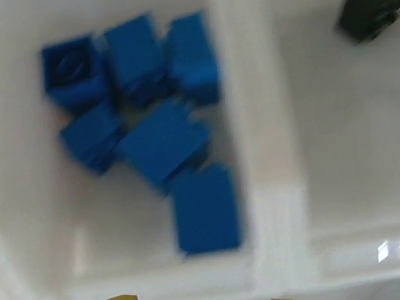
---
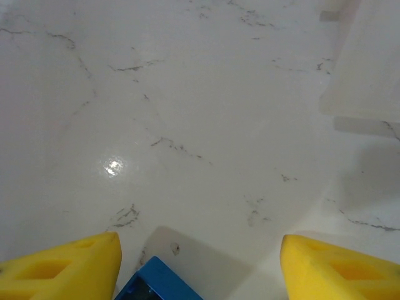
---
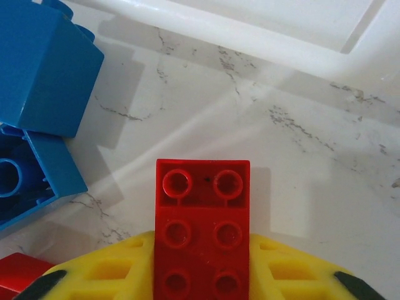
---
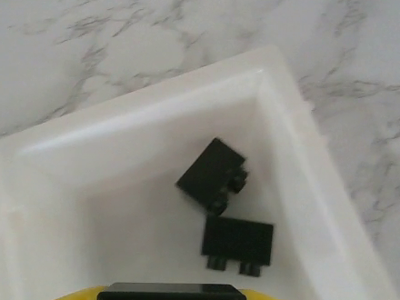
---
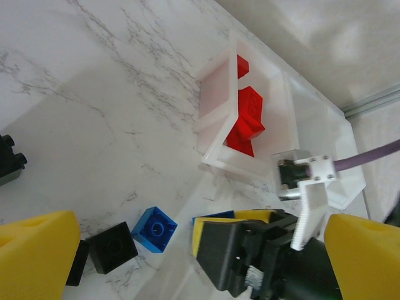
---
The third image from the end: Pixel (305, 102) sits 10.1 centimetres from the camera.
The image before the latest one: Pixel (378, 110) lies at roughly 21.5 centimetres from the camera.
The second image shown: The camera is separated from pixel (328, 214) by 10.0 centimetres.
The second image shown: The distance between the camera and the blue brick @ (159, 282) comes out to 8.7 centimetres.
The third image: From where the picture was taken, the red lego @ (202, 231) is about 7.9 centimetres away.
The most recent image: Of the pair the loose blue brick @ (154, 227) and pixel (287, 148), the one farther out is pixel (287, 148).
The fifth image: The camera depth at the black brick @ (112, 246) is 20.4 centimetres.
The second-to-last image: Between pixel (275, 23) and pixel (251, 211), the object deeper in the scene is pixel (275, 23).
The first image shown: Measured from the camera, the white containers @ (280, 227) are 15.1 centimetres away.
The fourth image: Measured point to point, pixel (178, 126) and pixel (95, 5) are 15.6 centimetres apart.
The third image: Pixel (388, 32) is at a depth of 6.4 centimetres.
